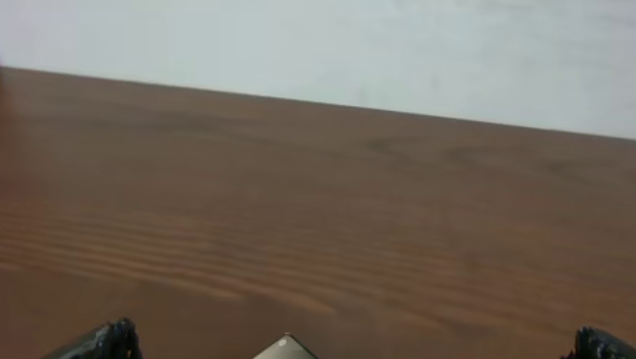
Is point 120,272 less than 20 centimeters from the camera? Write 1 for yes and 0 for no.
Answer:
0
How far does point 379,303 lie from the point of view of this shot? Roughly is fine. Reply in plain English.
Answer:
Point 379,303 sits about 33 centimeters away.
What's the distance to point 596,67 from the camera position? Roughly is fine. Reply in plain English.
Answer:
Somewhere near 54 centimeters.
Is point 449,33 farther from the camera than point 326,191, or is it the other way around? Reply in plain English.
Answer:
It's point 449,33.
How far away does point 180,30 sit from the point where this was shot? Roughly is fine. Reply in plain English.
Answer:
Close to 60 centimeters.
Where along the depth axis is point 503,353, counting from the camera? Roughly is fine. Reply in plain English.
Answer:
That's 29 centimeters.
